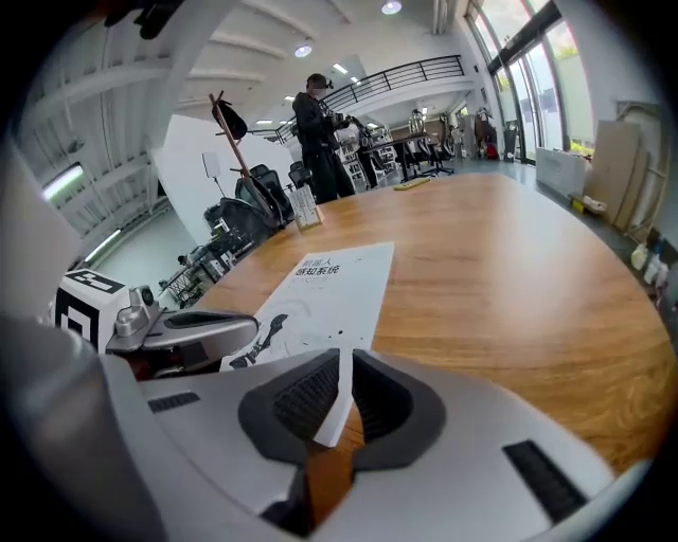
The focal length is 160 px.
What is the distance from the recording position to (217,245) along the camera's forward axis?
1204 millimetres

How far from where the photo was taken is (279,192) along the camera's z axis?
207.7 cm

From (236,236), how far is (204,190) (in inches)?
81.20

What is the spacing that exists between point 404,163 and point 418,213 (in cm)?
155.4

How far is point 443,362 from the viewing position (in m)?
0.107

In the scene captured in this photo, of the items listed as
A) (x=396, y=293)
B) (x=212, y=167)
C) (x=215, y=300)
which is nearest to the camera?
(x=396, y=293)

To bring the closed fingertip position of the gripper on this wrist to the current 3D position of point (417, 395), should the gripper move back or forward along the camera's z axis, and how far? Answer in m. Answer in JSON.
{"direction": "back", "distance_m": 0.056}

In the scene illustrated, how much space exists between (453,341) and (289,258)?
0.381 metres

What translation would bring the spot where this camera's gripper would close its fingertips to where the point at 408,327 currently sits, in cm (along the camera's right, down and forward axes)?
(7.1, 0.2, 4.0)

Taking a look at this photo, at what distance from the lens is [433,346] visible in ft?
0.400

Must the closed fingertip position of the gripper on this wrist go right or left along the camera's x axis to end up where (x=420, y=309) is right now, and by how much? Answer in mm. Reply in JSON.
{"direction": "right", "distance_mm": 88}

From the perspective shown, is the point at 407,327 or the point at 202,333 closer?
the point at 202,333

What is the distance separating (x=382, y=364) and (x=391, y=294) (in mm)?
116

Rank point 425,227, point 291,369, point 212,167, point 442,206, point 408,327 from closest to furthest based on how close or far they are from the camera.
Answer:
1. point 291,369
2. point 408,327
3. point 425,227
4. point 442,206
5. point 212,167

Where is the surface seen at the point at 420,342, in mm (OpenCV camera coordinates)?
(70, 64, 130)

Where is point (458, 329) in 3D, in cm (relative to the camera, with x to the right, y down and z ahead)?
(10.6, 5.3, 12.4)

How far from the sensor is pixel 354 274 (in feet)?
0.777

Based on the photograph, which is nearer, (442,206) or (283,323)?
(283,323)

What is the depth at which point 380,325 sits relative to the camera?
0.159 meters

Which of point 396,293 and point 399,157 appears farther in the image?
point 399,157

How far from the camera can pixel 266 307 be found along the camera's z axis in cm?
25.3

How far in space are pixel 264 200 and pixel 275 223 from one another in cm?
14.5

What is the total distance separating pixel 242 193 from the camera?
2.721 feet

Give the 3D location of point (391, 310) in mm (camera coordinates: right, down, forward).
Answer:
(53, 43, 169)

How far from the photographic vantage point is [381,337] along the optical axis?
148mm

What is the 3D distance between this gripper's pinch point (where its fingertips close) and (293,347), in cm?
8.3

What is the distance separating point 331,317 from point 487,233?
11.02 inches
